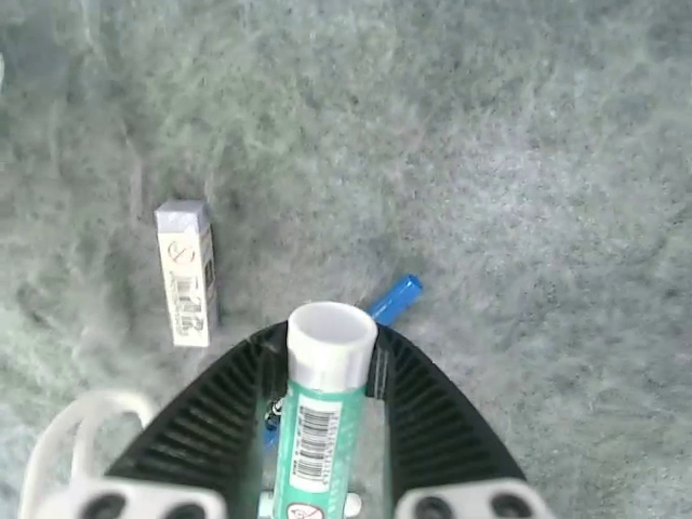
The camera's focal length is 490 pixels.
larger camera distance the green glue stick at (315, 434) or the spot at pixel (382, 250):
spot at pixel (382, 250)
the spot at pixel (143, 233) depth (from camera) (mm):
202
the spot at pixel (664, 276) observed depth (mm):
196
